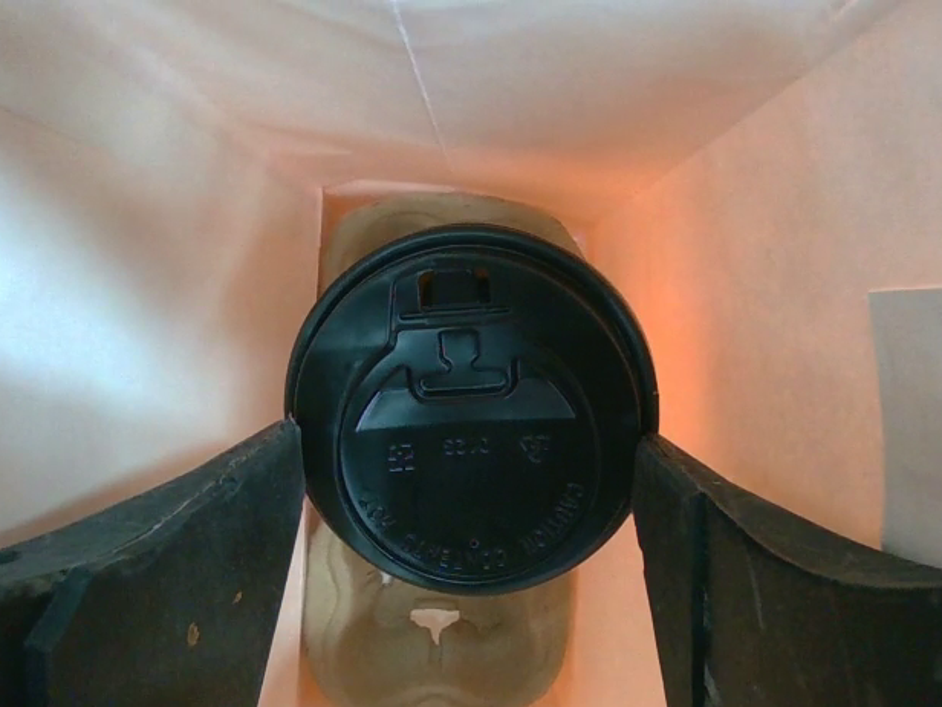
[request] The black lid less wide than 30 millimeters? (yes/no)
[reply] No
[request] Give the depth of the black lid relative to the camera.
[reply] Roughly 143 millimeters
